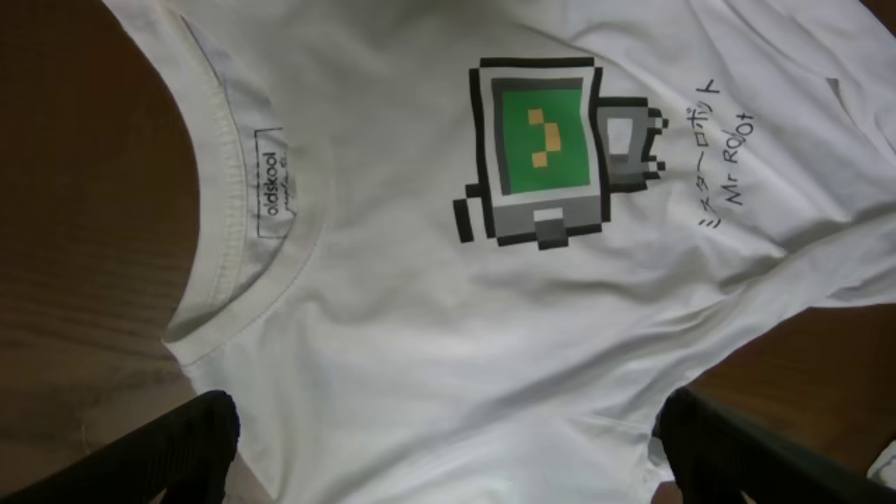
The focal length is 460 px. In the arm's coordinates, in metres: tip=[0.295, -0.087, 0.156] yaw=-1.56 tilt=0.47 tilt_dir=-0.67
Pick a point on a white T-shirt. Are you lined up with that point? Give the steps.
White T-shirt: pixel (539, 189)
Spot straight below the gripper: (356, 285)
Error right in the picture ~ 0.111 m
Error up in the picture ~ 0.056 m
Picture right, in the arm's axes = (cos(yaw), sin(yaw)) = (cos(-1.56), sin(-1.56)) = (0.011, -1.000)
Picture up, in the arm's axes = (-sin(yaw), cos(yaw)) = (1.000, 0.011)
Move = error right * picture right + error up * picture up = 0.111 * (0.011, -1.000) + 0.056 * (1.000, 0.011) = (0.057, -0.110) m
Target = tip + move = (0.295, -0.087) + (0.057, -0.110) = (0.352, -0.197) m
Distance to move = sqrt(0.057**2 + (-0.110)**2) = 0.124 m
Lined up (within 0.02 m)? 0.124 >= 0.02, so no
